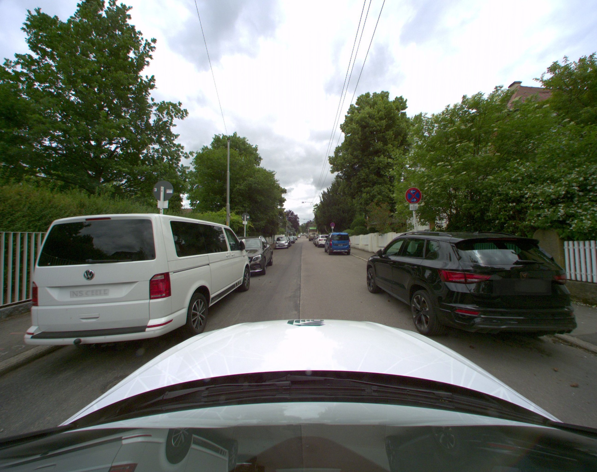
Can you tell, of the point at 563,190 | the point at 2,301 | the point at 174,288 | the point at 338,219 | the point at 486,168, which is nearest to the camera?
the point at 174,288

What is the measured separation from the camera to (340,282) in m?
7.41

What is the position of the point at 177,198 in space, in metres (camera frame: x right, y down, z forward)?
(-13.04, -3.76, 23.28)

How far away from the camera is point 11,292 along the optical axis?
4.45 meters

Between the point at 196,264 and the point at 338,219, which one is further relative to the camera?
the point at 338,219

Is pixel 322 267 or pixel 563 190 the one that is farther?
pixel 322 267

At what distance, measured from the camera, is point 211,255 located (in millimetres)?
4300

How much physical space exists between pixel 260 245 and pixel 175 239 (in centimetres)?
708

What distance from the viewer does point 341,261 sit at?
13266 millimetres

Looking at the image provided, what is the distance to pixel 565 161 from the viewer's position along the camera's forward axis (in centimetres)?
572

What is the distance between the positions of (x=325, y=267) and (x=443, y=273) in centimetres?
790

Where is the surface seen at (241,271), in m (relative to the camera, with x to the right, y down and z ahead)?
(-1.66, 0.98, 6.07)

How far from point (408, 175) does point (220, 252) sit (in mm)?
7959

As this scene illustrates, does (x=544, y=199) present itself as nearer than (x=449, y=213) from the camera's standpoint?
Yes

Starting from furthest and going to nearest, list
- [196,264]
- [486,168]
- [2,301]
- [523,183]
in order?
1. [486,168]
2. [523,183]
3. [2,301]
4. [196,264]

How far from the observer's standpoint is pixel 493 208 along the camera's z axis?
21.4 ft

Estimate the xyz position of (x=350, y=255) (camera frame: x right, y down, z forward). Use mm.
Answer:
(3731, 1581, 17498)

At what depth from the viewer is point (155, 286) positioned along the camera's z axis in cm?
289

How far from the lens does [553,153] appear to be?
569cm

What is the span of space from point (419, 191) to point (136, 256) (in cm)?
827

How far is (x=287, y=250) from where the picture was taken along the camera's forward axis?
24.0 m

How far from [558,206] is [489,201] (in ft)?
6.20

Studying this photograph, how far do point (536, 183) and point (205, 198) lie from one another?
75.2 ft
